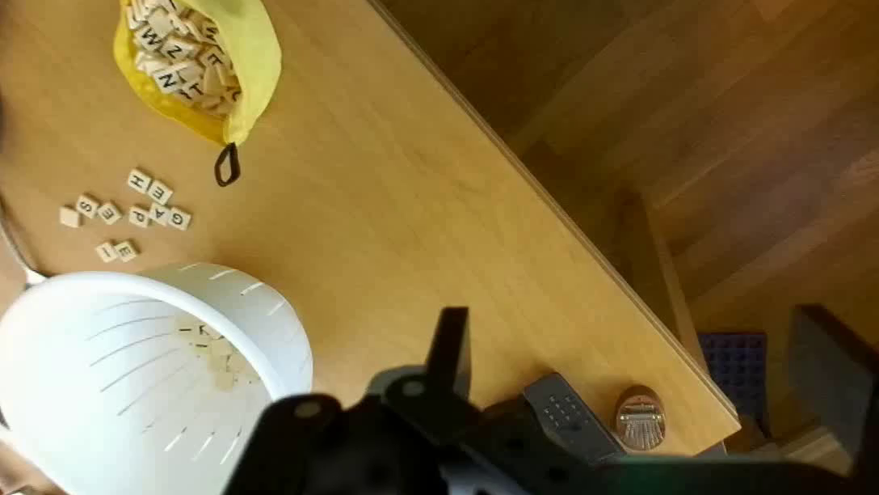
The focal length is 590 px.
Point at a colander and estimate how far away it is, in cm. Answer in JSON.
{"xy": [131, 427], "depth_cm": 58.1}
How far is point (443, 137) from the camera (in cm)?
53.6
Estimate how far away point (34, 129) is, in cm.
58.1
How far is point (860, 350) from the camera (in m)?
0.129
